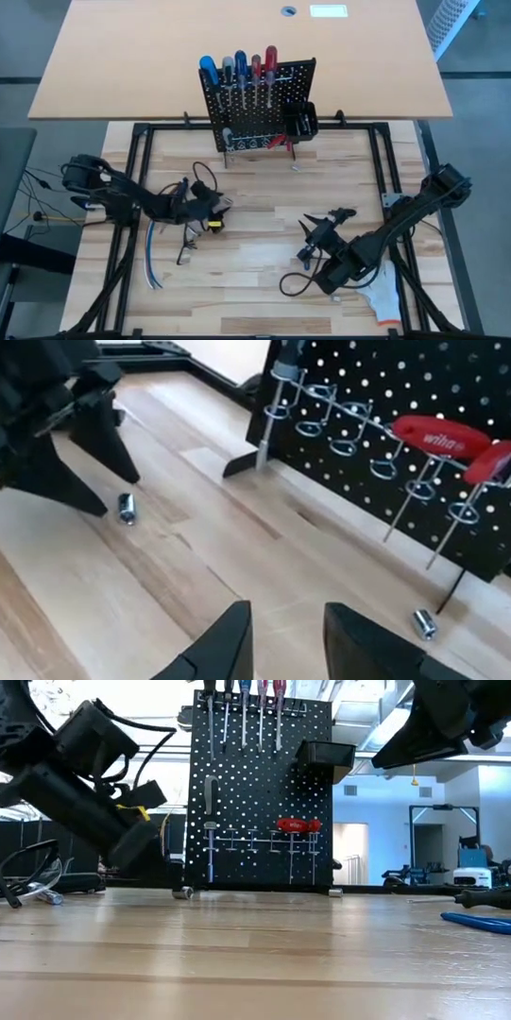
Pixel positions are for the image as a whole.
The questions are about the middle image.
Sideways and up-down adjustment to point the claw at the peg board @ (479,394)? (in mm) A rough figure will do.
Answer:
right: 174 / up: 55
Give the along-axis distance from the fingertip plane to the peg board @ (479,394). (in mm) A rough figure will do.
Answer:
266
